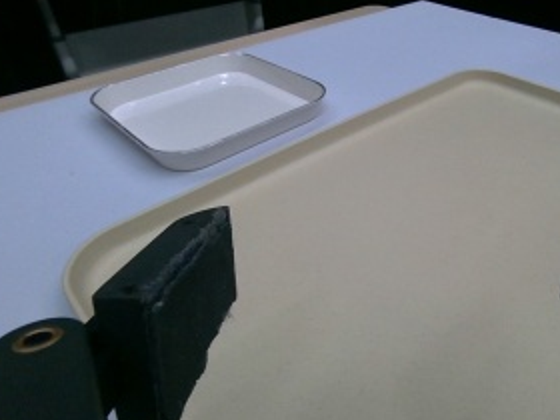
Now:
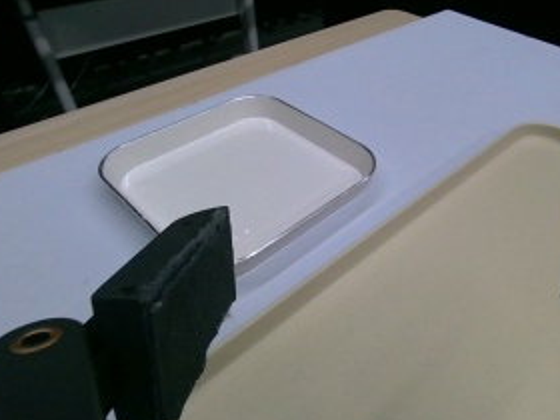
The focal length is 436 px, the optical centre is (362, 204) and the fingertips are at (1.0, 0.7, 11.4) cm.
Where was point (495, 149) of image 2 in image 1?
[436, 86]
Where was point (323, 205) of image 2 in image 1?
[270, 116]
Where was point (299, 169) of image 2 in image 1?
[261, 104]
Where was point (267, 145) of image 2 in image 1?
[238, 89]
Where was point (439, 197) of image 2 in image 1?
[376, 116]
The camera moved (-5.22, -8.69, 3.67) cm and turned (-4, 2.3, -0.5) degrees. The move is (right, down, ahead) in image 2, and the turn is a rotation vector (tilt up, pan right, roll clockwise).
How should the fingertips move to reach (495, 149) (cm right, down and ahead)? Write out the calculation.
Match in image 1: (436, 86)
Lens distortion: small
Without the rotation = (436, 86) rotated by (4, -2.3, 0.5) degrees = (421, 54)
Shift in y = 54 - 149 = -95 px
Pixels from centre = 54 - 204 = -150 px
Depth = (focal length * move down - pixels from centre * move ahead) / shift = (436 * (-8.69) - (-150) * 3.67) / (-95) = (-3788.84 - (-550.5)) / (-95) = -3238.34 / (-95) = 34.1 cm
Right of the camera = (x - centre x) * depth / focal length = (495 - 362) * 34.1 / 436 = 10.4 cm
Down from the camera = (y - centre y) * depth / focal length = (149 - 204) * 34.1 / 436 = -4.3 cm
From the fingertips = (right, down, depth) - fingertips = (10.4, -4.3, 34.1) - (1.0, 0.7, 11.4) = (9.4, -5.0, 22.7) cm
If I closed now, would that point be between the fingertips? no
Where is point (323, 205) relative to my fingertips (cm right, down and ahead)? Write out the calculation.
Match in image 1: (270, 116)
Lens distortion: small
Without the rotation = (270, 116) rotated by (4, -2.3, 0.5) degrees = (251, 82)
Shift in y = 82 - 205 = -123 px
Pixels from centre = 82 - 204 = -122 px
Depth = (focal length * move down - pixels from centre * move ahead) / shift = (436 * (-8.69) - (-122) * 3.67) / (-123) = (-3788.84 - (-447.74)) / (-123) = -3341.1 / (-123) = 27.2 cm
Right of the camera = (x - centre x) * depth / focal length = (323 - 362) * 27.2 / 436 = -2.4 cm
Down from the camera = (y - centre y) * depth / focal length = (205 - 204) * 27.2 / 436 = 0.1 cm
From the fingertips = (right, down, depth) - fingertips = (-2.4, 0.1, 27.2) - (1.0, 0.7, 11.4) = (-3.4, -0.6, 15.8) cm
If I closed now, would that point be between the fingertips? no
